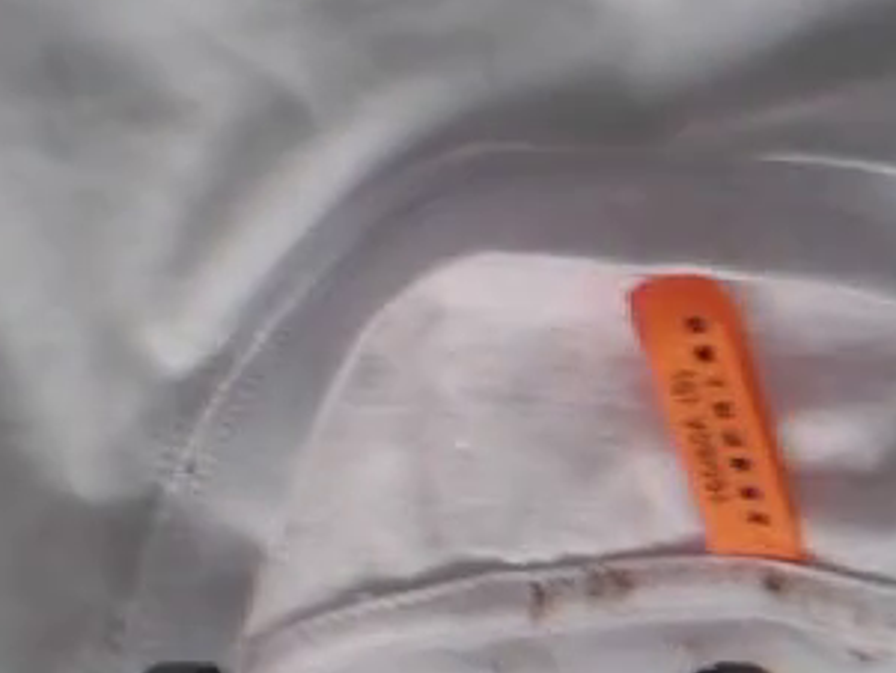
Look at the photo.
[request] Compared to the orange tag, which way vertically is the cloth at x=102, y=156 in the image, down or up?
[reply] up
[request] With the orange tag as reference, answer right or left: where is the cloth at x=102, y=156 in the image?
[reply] left
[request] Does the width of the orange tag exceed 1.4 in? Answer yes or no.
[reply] No.
